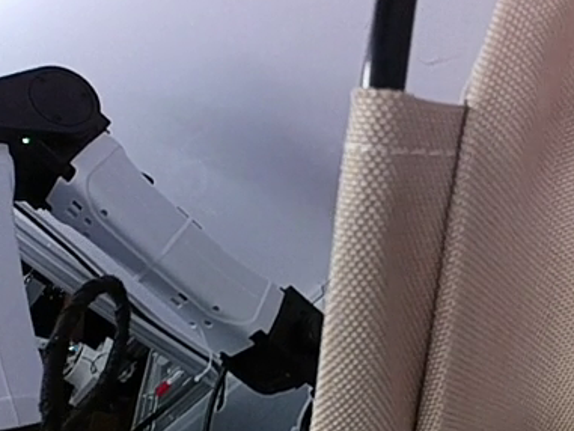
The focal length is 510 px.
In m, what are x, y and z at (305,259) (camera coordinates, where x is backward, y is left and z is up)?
(-0.681, -0.024, -0.059)

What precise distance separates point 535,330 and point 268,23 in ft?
1.682

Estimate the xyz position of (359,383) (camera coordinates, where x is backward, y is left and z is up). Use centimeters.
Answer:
(-7.0, -1.0, -2.4)

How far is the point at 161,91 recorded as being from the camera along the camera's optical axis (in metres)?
0.571

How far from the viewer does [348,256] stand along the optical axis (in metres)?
0.069

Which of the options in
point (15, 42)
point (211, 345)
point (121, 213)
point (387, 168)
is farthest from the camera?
point (15, 42)

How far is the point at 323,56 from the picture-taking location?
1.816ft

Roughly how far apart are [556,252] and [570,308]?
0.011 metres

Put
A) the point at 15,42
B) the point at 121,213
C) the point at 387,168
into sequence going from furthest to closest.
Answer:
1. the point at 15,42
2. the point at 121,213
3. the point at 387,168

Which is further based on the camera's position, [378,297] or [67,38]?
[67,38]

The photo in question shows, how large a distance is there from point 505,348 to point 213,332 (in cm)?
33.5

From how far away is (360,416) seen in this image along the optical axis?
0.230 ft

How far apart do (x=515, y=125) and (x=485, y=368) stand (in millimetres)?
40

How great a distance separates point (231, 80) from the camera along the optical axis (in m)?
0.566

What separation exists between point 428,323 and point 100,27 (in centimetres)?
56.3

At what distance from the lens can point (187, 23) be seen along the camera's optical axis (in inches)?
21.01

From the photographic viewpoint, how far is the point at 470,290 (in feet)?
0.243

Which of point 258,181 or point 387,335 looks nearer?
point 387,335

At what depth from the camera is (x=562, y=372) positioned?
0.082 meters

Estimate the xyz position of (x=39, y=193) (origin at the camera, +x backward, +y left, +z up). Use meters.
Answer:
(-0.350, 0.182, 0.018)

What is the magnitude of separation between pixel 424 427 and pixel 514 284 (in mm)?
28

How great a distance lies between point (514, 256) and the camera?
7.7 cm

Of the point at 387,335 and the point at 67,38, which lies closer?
the point at 387,335
